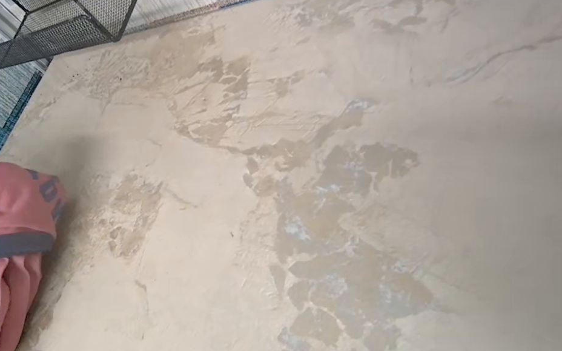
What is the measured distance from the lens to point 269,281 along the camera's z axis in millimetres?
302

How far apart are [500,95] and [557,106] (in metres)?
0.03

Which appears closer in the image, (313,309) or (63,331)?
(313,309)

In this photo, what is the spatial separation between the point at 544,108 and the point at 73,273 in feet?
1.28

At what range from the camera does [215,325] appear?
30.1 cm

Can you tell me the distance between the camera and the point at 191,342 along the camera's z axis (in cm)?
30.2

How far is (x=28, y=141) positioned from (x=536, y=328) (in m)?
0.62

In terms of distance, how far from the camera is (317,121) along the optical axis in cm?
35.0

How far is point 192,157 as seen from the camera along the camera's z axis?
39.0 cm

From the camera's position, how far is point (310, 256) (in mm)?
299

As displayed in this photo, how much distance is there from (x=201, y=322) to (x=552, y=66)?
27.0cm

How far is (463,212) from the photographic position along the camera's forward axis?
0.28m

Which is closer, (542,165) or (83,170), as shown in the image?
(542,165)

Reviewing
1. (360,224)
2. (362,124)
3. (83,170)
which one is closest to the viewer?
(360,224)

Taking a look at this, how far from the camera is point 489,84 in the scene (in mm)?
310

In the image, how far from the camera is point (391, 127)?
0.32 m

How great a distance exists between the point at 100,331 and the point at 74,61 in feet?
1.53

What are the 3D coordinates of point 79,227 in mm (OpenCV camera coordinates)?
(-222, 56, 416)

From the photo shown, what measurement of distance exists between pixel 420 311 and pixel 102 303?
0.832 feet

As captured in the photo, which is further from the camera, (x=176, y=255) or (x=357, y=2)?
(x=357, y=2)

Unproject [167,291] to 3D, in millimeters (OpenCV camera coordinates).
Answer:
(-94, 90, 331)

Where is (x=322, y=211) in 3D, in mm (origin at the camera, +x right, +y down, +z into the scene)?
(24, 23, 312)

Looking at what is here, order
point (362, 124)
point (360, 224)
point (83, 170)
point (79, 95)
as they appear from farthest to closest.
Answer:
point (79, 95) > point (83, 170) > point (362, 124) > point (360, 224)
